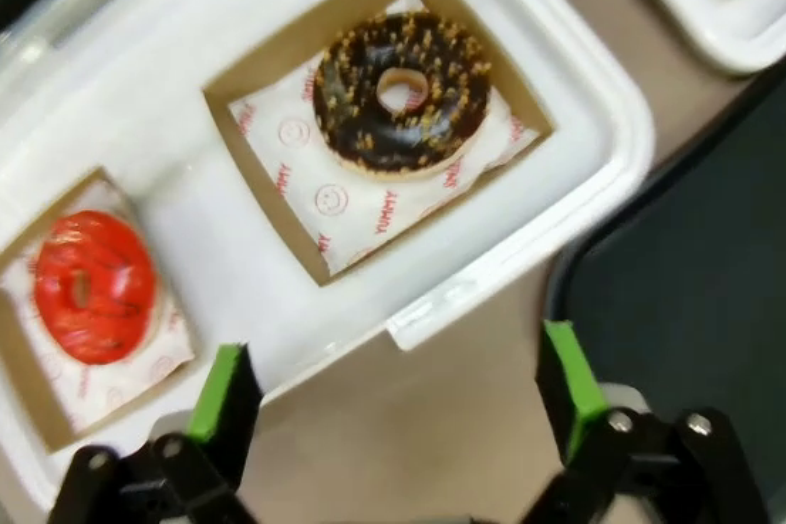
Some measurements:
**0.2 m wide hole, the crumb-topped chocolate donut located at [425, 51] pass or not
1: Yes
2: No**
1

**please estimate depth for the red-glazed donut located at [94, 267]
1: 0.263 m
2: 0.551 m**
1

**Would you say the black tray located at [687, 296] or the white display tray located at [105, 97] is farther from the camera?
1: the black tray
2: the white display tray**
2

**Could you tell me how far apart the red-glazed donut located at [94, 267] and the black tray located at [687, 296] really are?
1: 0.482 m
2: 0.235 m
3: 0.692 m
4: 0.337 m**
4

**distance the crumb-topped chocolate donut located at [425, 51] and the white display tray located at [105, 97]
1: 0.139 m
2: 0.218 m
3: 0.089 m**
2

